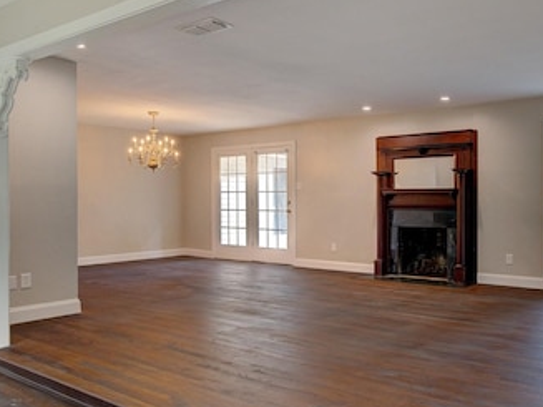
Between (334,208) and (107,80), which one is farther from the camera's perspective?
(334,208)

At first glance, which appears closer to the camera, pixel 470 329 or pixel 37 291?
pixel 470 329

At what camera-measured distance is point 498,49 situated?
166 inches

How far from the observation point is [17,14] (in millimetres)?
3895

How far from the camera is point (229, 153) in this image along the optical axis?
33.6ft

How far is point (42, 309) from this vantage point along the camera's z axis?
5.28 meters

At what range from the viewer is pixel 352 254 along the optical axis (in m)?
8.25

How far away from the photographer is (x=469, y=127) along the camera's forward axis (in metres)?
6.88

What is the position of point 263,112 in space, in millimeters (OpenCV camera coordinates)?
(-82, -1359, 7803)

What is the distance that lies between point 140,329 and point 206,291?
1.91 m

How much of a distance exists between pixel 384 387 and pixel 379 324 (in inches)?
63.6

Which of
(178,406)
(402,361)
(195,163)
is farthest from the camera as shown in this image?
(195,163)

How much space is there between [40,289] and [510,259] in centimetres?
544

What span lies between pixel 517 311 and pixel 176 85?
445cm

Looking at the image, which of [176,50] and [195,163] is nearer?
[176,50]

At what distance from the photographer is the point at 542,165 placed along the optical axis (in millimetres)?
6166

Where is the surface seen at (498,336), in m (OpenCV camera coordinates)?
(1.92, 1.12, 4.11)

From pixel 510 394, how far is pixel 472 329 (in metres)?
1.54

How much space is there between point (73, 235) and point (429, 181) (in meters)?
4.60

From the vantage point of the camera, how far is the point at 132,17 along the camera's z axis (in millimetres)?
2984

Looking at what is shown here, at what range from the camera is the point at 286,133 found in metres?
9.19

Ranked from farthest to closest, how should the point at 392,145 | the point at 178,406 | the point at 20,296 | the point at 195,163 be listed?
the point at 195,163, the point at 392,145, the point at 20,296, the point at 178,406

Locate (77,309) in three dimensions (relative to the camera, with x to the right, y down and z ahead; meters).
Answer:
(-1.88, 1.06, 5.53)
